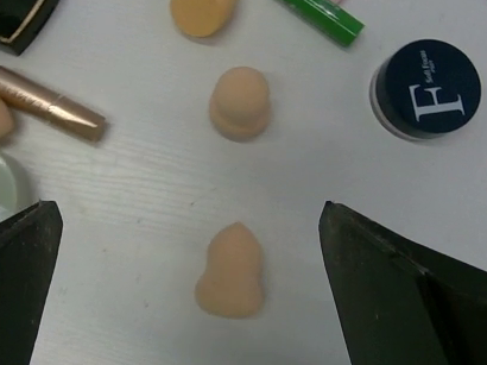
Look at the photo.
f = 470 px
Q1. Suppose the picture is reflected across a vertical line. Would the dark round compact then sit to the left or right of the rose-gold lipstick?
Options: left | right
A1. left

Q2. To put the peach sponge on the opposite side of the dark round compact in the camera's view, should it be moved right or left?
Options: left | right
A2. right

Q3. If someone behind the camera can't find the rose-gold lipstick, should I say check to the left or right of the peach sponge?
Options: left | right
A3. left

Q4. If a level laser beam moves downward across the image from its top, which of the peach sponge or the rose-gold lipstick does it cross first?
Options: the rose-gold lipstick | the peach sponge
A4. the rose-gold lipstick

Q5. Moving your eyes downward from the top of the picture, which do you hit first: the peach sponge or the rose-gold lipstick?
Options: the peach sponge | the rose-gold lipstick
A5. the rose-gold lipstick

